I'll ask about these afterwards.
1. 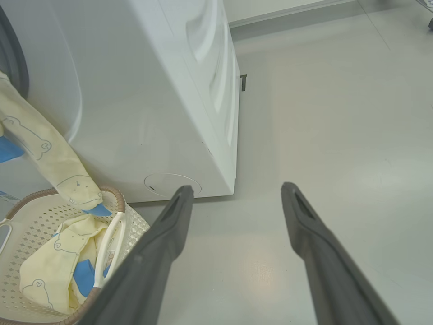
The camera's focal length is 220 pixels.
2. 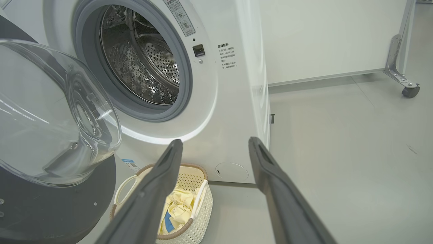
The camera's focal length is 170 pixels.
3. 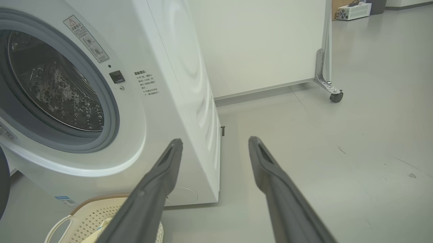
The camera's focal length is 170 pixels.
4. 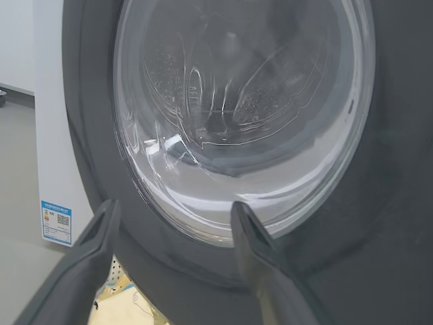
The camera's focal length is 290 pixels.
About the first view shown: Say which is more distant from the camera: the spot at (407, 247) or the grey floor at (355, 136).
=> grey floor at (355, 136)
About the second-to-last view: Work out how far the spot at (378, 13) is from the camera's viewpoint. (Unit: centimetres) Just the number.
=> 216.0
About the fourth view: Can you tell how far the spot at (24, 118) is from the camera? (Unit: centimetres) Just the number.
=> 104.6
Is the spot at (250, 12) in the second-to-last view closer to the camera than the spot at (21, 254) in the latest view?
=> no
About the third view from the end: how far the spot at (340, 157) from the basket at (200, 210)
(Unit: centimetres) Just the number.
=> 52.2
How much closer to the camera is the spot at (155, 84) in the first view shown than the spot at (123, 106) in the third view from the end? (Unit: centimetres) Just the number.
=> 27.8
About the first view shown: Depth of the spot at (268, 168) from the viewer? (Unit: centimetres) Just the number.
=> 50.9
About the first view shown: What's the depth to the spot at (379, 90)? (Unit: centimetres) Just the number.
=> 53.4
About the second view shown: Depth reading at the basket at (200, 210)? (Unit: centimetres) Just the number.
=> 43.7
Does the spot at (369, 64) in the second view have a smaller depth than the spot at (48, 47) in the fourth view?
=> no
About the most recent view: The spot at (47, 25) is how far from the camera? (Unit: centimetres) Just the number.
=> 38.2
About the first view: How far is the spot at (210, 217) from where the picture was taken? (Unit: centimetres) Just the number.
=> 48.7
